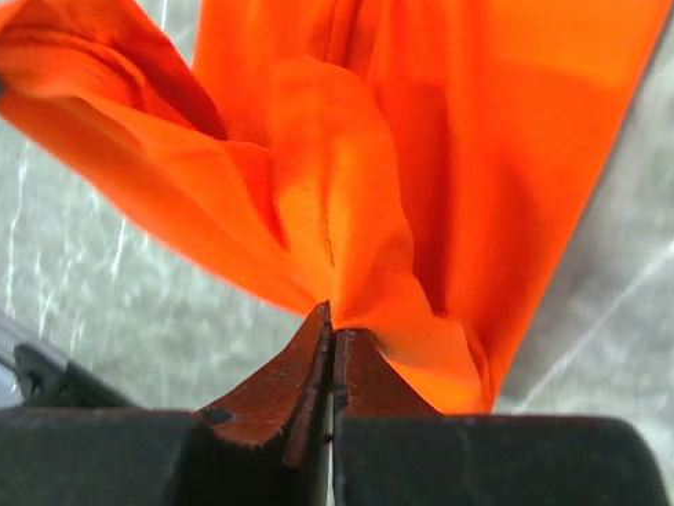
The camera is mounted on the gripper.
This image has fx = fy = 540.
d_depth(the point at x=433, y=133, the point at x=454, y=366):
1.3 inches.
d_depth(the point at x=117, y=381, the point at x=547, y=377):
9.2 inches.
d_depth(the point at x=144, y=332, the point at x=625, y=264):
8.7 inches.
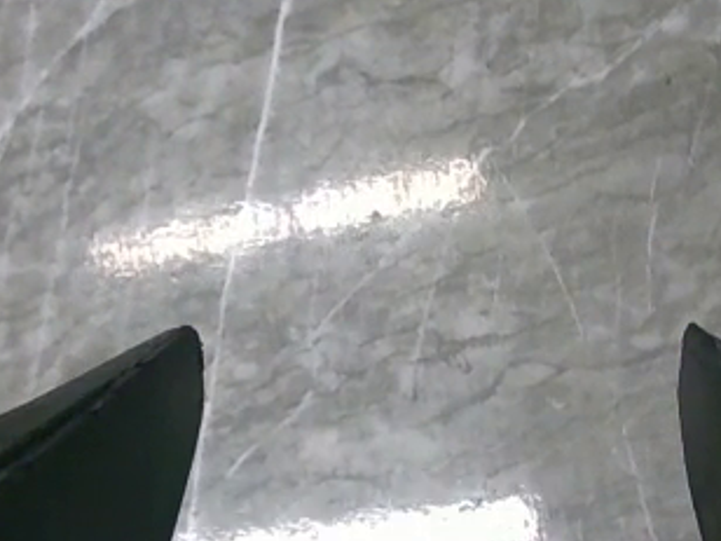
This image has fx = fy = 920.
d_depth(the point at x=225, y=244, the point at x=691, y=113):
2.4 inches.
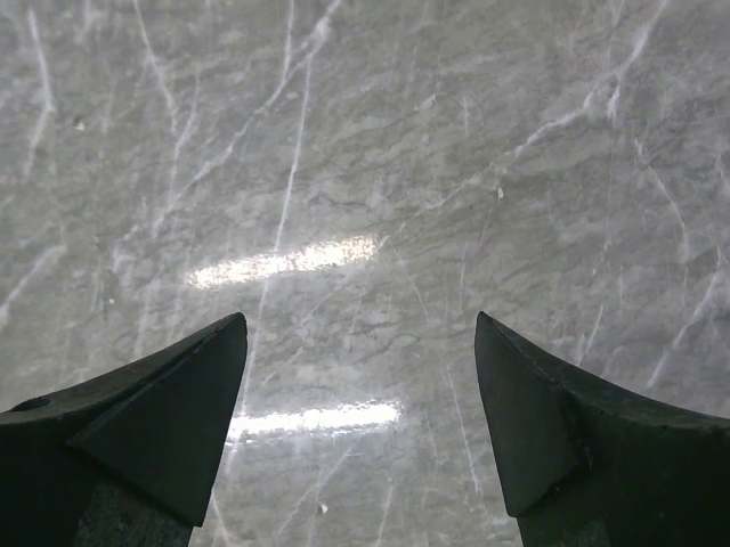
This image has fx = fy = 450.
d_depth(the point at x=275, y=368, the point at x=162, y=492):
9.9 inches.
